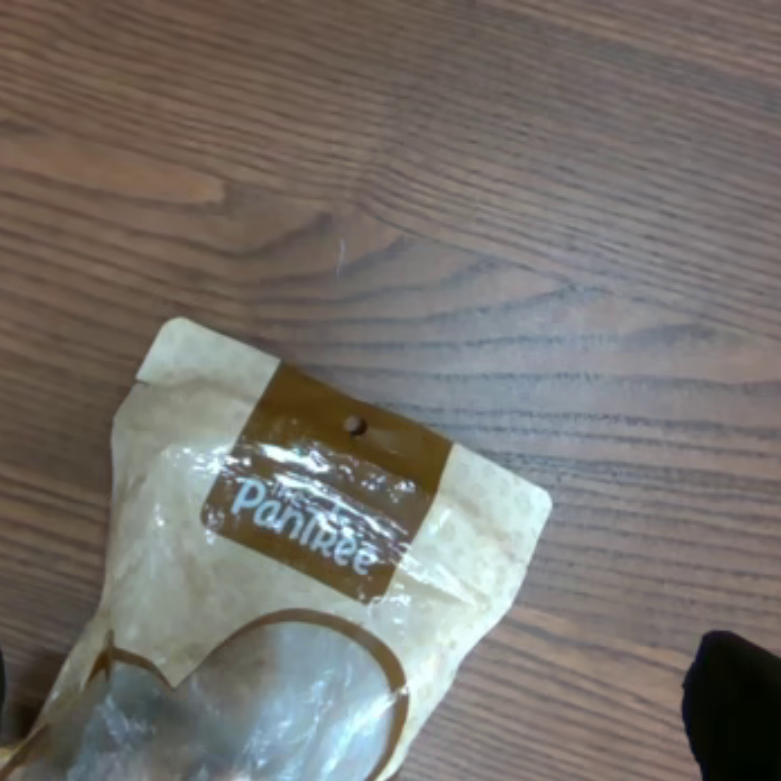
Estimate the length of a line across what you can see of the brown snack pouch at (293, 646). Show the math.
Actual span ≈ 12.6 cm
Edges: (109, 570), (434, 705)
Span in the image = √((434 − 109)² + (705 − 570)²) = 352 px
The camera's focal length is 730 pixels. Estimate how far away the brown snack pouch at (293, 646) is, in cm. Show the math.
Depth = focal length × actual span ÷ span in the image = 730 × 12.6 ÷ 352 = 26.1 cm
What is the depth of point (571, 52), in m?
0.266
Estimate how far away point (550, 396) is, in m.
0.268
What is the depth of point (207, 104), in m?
0.267
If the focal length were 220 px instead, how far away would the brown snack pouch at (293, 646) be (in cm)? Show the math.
Depth = focal length × actual span ÷ span in the image = 220 × 12.6 ÷ 352 = 7.9 cm
